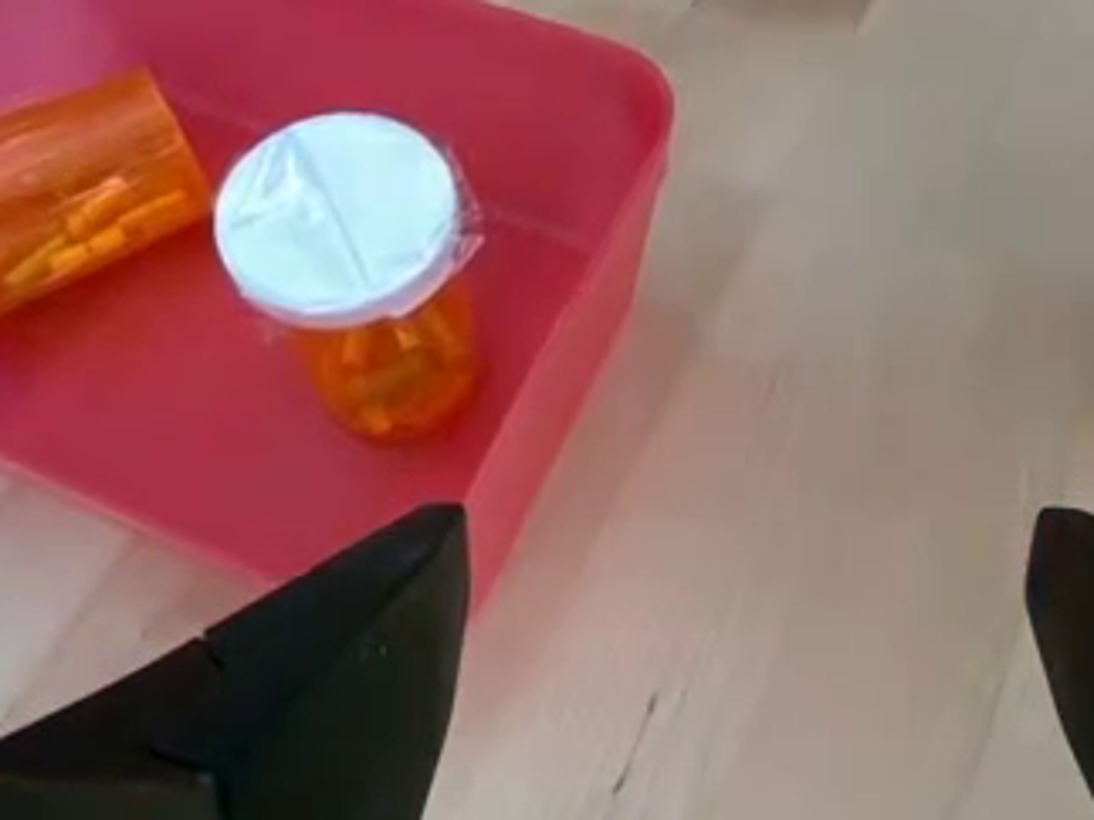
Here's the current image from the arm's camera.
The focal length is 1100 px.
Which is nearer the right edge of the frame, the orange bottle at pixel (45, 191) or the white cap at pixel (340, 205)? Format: JSON
Answer:
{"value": "the white cap"}
If I poke the white cap at pixel (340, 205) on its right side, will it slide toward the centre of the photo? Format: JSON
Answer:
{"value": "no"}
